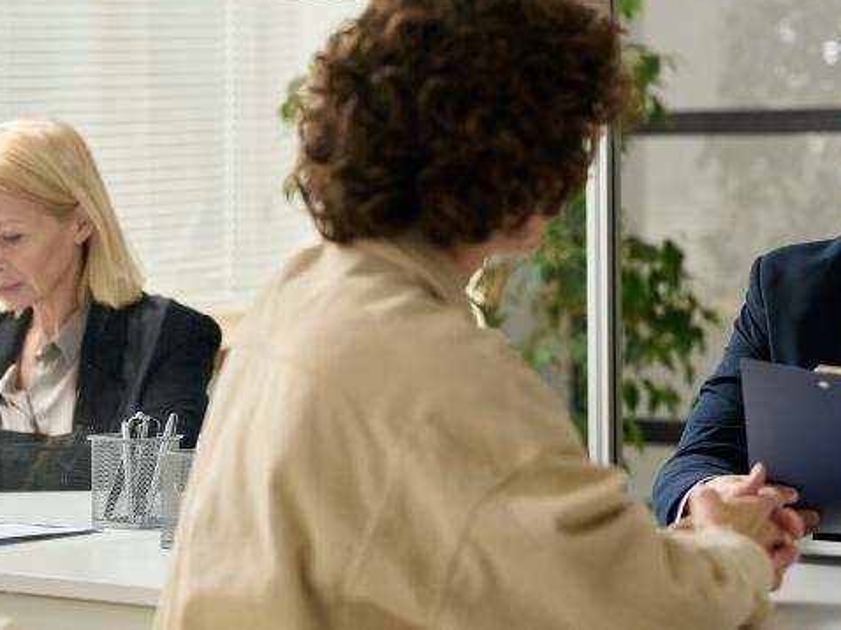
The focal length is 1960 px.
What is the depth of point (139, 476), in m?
2.906
